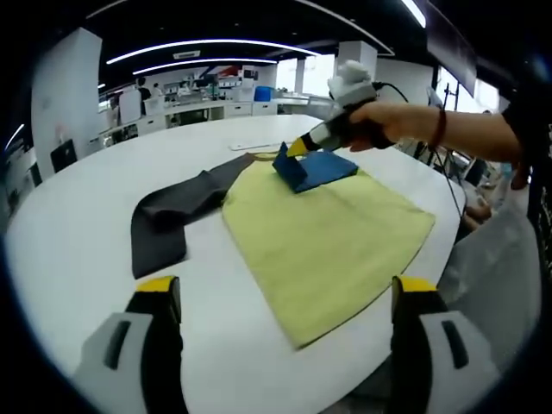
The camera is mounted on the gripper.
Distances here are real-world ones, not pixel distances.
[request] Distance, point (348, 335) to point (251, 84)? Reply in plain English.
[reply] A straight line from point (348, 335) to point (251, 84) would be 284.8 cm long.
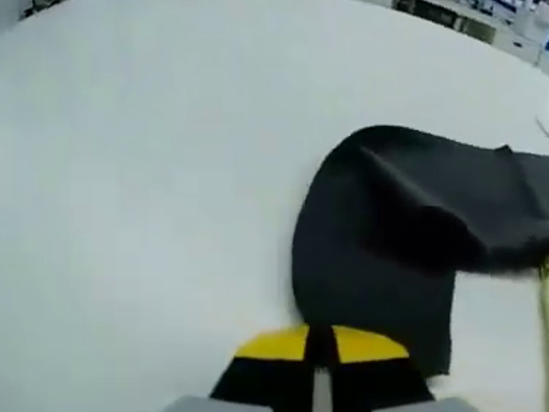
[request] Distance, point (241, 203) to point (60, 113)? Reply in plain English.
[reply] A straight line from point (241, 203) to point (60, 113) would be 23.5 cm long.
